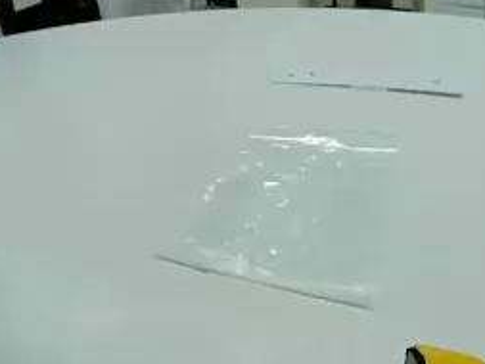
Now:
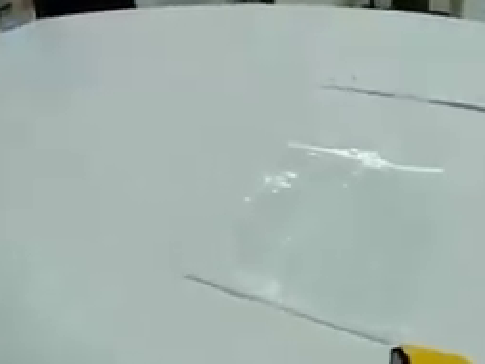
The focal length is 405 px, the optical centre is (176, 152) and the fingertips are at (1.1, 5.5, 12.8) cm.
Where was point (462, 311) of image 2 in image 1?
[428, 276]
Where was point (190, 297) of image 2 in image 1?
[163, 279]
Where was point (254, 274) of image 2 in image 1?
[222, 253]
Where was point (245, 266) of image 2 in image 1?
[214, 246]
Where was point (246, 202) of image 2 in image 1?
[211, 190]
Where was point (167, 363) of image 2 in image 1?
[146, 337]
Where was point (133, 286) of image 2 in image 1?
[109, 271]
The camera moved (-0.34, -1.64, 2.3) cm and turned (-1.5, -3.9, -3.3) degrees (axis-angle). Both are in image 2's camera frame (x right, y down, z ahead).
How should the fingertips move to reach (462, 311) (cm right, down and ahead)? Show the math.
Match in image 1: (428, 276)
Lens distortion: too large to triangulate
Estimated depth ≈ 20.8 cm
Right of the camera ≈ 19.4 cm
Down from the camera ≈ 10.7 cm
From the fingertips = (right, down, depth) - fingertips = (19.4, 10.7, 20.8) - (1.1, 5.5, 12.8) = (18.3, 5.2, 8.0) cm
Would the fingertips close on that exact spot? no
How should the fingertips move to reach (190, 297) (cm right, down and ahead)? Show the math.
Match in image 1: (163, 279)
Lens distortion: too large to triangulate
Estimated depth ≈ 27.2 cm
Right of the camera ≈ 1.0 cm
Down from the camera ≈ 10.2 cm
From the fingertips = (right, down, depth) - fingertips = (1.0, 10.2, 27.2) - (1.1, 5.5, 12.8) = (-0.1, 4.7, 14.4) cm
Would the fingertips close on that exact spot? no
